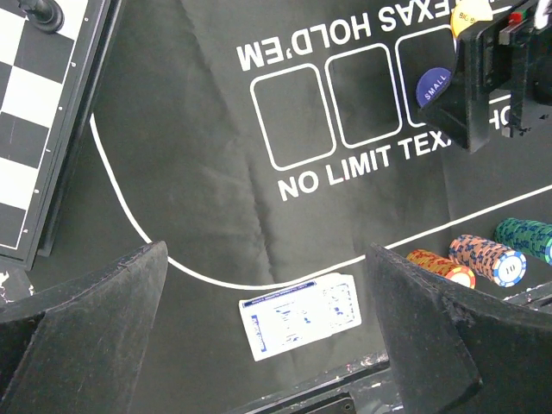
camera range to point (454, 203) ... 16 in.
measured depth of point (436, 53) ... 14 in.
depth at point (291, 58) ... 13 in.
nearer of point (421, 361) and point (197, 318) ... Point (421, 361).
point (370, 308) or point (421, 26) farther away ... Point (370, 308).
